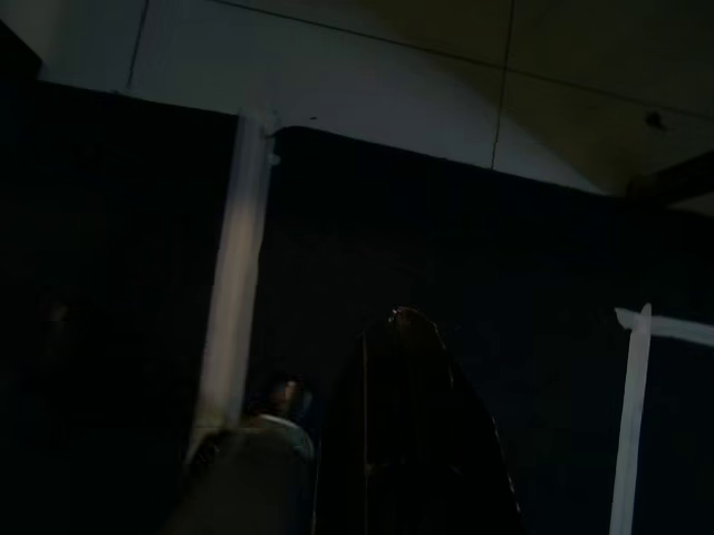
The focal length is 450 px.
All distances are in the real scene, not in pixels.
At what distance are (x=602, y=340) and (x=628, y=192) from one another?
0.250m

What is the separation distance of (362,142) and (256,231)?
207 mm

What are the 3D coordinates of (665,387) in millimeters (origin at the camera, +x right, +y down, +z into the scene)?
(482, 203, 705)

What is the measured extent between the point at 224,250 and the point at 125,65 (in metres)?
0.312

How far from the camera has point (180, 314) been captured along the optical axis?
0.618 metres

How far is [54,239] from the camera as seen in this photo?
0.609m

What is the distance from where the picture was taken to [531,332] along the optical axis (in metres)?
0.682

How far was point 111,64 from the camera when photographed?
65.6cm

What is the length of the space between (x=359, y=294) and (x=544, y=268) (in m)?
0.292

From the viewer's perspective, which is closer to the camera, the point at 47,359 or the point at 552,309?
the point at 47,359

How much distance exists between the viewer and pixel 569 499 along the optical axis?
66.6 cm

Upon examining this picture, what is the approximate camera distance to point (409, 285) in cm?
66.2

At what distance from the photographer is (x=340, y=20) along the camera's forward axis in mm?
708

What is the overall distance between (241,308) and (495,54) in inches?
22.74

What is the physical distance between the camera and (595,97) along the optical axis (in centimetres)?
77.3

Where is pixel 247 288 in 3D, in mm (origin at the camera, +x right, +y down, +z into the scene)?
(-156, 41, 633)

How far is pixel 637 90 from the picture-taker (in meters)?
0.794

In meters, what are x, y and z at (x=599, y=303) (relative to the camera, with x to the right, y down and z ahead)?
(0.377, 0.071, 0.703)

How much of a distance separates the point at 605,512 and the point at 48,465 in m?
0.787
